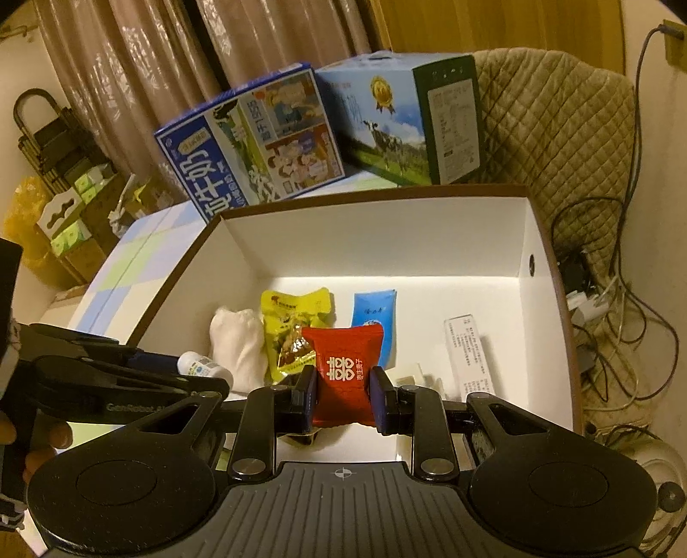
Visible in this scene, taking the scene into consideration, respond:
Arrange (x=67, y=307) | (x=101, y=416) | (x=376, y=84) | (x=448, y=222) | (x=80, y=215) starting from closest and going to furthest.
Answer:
(x=101, y=416) → (x=448, y=222) → (x=376, y=84) → (x=80, y=215) → (x=67, y=307)

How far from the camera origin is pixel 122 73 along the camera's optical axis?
1.10 meters

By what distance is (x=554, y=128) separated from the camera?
448 millimetres

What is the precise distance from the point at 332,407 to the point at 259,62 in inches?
62.44

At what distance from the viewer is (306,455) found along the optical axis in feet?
0.85

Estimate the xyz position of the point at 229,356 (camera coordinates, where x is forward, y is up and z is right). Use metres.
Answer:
(0.309, -0.060, -0.115)

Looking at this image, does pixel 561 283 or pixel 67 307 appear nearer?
pixel 561 283

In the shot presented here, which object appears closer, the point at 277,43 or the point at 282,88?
the point at 282,88

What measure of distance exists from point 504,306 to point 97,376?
0.34 metres

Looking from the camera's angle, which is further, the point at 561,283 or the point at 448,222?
the point at 448,222

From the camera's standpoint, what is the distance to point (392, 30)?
1.376 feet

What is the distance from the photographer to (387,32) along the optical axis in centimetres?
43.3

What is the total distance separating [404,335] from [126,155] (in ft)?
6.79

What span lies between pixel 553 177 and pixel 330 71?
470 mm

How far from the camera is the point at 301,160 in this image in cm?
52.2

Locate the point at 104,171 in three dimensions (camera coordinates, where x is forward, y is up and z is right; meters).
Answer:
(1.229, 0.648, -1.233)

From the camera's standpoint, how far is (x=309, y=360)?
31.6 cm

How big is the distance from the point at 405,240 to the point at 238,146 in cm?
34.0

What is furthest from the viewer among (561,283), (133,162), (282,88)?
(133,162)

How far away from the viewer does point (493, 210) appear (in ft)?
0.88

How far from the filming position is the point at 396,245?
1.093 ft

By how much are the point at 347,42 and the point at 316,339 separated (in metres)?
1.36

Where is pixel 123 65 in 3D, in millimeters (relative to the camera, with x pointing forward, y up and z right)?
(1069, 1236, -1173)
